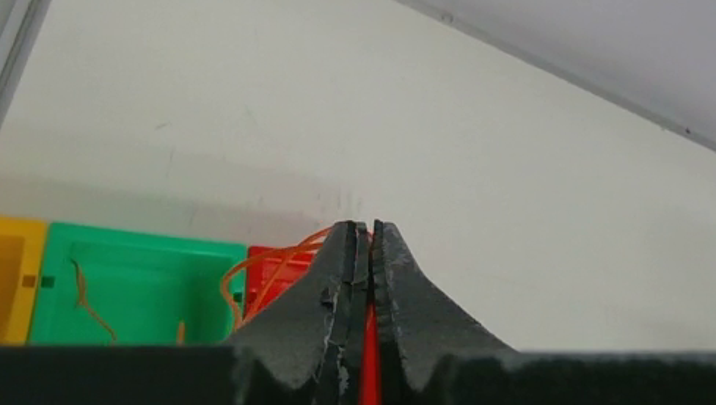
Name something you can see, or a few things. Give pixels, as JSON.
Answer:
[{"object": "thin red wire", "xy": [370, 386]}]

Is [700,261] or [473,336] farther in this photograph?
[700,261]

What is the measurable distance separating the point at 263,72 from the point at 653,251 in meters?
0.488

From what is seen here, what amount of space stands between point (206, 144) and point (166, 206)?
0.195 feet

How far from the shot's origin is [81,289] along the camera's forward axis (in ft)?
1.437

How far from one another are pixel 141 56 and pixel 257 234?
16.8 centimetres

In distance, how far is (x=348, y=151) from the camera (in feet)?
1.865

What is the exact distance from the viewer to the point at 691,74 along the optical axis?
0.718 metres

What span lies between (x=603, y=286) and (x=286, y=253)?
1.293 feet

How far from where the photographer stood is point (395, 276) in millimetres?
105

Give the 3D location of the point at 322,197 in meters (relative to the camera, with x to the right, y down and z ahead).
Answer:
(-0.030, -0.005, 0.547)

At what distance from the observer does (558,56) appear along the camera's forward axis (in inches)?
28.36

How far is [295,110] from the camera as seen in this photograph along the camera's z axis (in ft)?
1.816

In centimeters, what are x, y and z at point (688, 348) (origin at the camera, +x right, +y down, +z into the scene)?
(37.2, 16.4, 71.3)

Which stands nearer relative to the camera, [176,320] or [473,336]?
[473,336]

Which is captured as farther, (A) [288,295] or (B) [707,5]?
(B) [707,5]

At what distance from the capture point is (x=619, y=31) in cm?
66.4

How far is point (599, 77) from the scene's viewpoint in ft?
2.454
